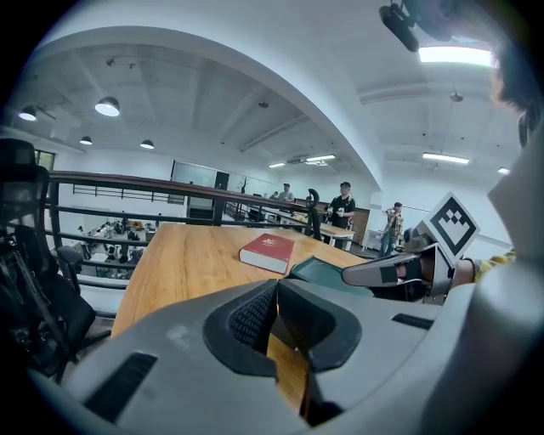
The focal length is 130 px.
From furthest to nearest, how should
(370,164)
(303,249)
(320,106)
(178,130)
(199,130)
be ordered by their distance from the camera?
1. (199,130)
2. (178,130)
3. (370,164)
4. (320,106)
5. (303,249)

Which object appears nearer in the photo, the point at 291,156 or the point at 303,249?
the point at 303,249

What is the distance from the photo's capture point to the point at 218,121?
350.8 centimetres

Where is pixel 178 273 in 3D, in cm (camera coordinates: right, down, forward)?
(-25.2, 14.8, 27.9)

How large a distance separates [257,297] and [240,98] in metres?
3.949

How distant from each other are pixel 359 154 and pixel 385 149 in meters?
2.435

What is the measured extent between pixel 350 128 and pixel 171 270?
2.673 m

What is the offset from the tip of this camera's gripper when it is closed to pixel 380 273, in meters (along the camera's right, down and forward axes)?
(0.117, 0.014, 0.009)

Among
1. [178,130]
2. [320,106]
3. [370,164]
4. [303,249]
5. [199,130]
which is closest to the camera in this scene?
[303,249]

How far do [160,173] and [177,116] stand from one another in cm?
228.1

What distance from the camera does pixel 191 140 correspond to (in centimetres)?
416.2

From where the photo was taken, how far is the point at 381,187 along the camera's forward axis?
3449 mm

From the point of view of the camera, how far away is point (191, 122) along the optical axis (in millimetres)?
3575

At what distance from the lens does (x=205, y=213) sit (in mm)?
4737

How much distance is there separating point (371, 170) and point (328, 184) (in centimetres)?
240.7

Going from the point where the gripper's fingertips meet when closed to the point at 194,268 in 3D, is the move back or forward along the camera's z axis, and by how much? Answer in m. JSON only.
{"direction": "forward", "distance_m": 0.208}

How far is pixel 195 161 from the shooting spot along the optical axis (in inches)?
178.99

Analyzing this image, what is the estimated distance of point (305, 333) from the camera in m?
0.069

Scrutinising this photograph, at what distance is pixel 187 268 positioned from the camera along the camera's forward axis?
308mm

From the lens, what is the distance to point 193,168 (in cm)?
475.8

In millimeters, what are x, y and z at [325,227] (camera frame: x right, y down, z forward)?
(779, 156, 1890)

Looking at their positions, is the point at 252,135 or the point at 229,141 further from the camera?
the point at 229,141

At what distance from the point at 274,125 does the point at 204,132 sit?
3.021 meters

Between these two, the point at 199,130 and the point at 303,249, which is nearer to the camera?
the point at 303,249

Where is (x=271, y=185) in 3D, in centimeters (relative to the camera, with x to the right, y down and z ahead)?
(-11.5, -136.5, 546.3)

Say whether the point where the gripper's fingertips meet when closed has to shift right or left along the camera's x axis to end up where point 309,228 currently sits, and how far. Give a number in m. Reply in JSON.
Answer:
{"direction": "right", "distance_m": 0.464}

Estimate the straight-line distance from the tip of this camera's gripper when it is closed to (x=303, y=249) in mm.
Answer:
625
